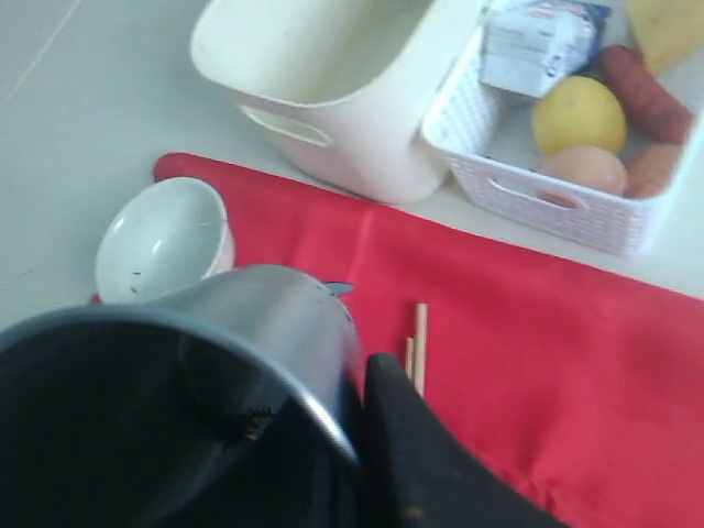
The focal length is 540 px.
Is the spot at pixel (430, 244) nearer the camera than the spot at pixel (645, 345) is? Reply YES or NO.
NO
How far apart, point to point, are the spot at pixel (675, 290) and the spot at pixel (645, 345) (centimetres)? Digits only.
4.3
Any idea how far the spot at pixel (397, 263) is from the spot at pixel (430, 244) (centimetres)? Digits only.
2.8
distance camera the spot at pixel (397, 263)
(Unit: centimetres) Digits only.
40.4
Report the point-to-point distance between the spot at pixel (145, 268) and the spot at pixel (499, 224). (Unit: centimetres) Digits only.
30.7
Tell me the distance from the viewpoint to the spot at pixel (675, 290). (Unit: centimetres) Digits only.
33.2
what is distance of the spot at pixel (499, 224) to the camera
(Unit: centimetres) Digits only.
39.5
